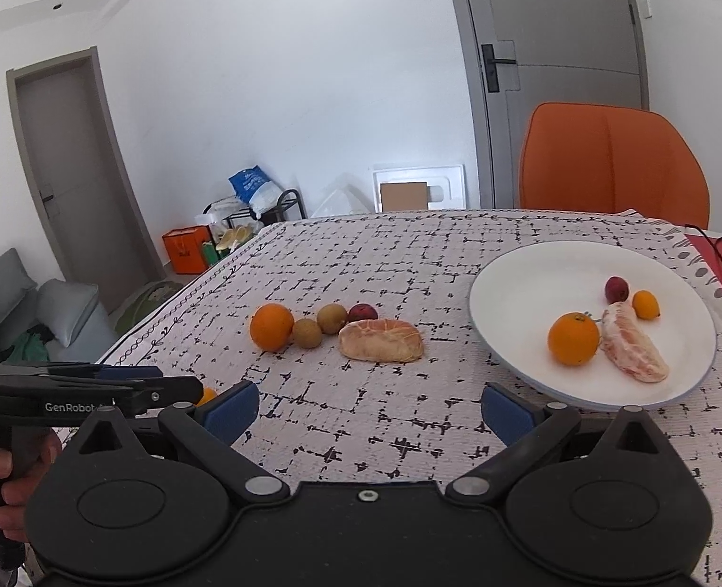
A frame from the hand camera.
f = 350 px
Could you check if the point at <475, 149> is closer to the camera than 4 m? Return a boolean.
True
Could you work out the distance between the point at <642, 315> and the point at <475, 149>?
Estimated: 1.52 m.
Compared to the point at <186, 451>, how much farther from the lens is the point at <452, 98>?
I'd say 1.37 m.
Okay, the point at <113, 226> versus the point at <325, 406>: which one's closer to the camera?
The point at <325, 406> is closer.
